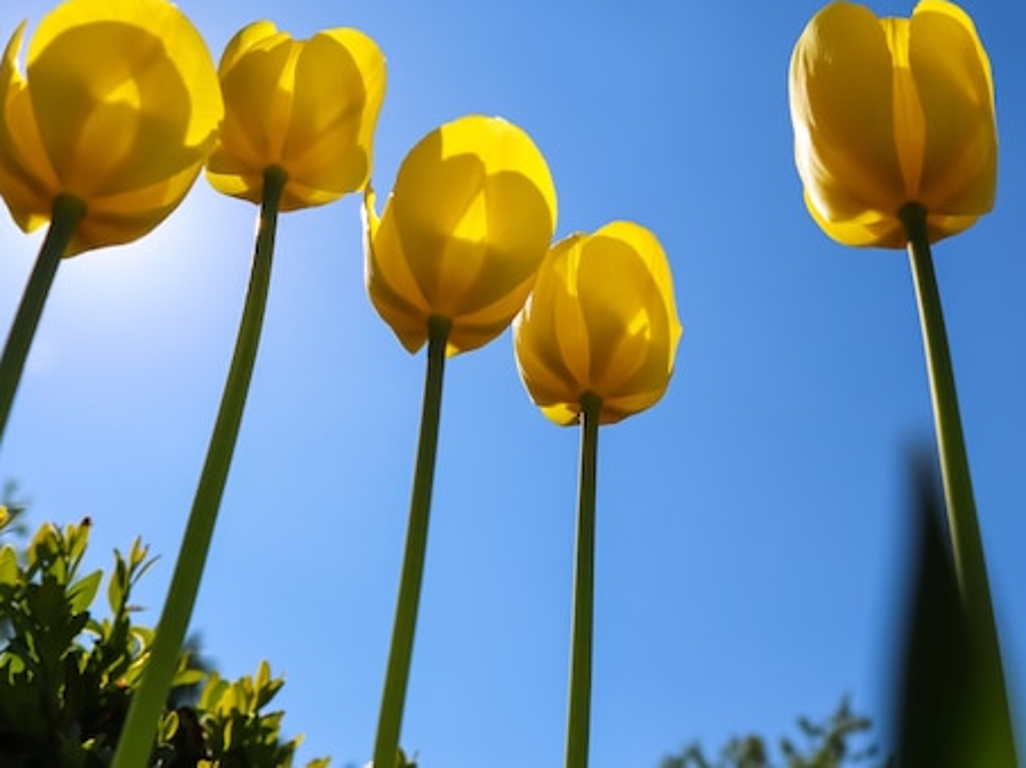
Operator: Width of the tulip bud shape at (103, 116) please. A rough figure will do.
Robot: 56 mm
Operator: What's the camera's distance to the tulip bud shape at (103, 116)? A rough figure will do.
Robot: 358 mm
